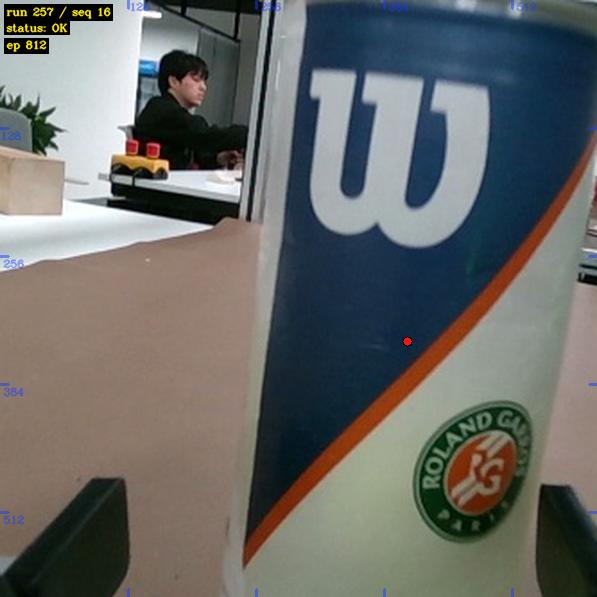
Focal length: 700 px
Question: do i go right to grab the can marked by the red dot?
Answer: Yes

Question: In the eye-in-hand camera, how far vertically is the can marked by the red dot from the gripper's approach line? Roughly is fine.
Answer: 5 cm up relative to the gripper axis.

